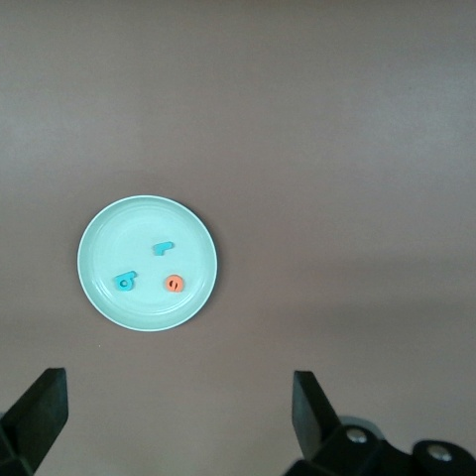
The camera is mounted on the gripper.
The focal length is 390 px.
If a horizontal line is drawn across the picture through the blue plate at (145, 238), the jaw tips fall below it.
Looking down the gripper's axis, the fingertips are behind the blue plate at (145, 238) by 40.3 cm.
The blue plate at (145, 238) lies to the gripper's left.
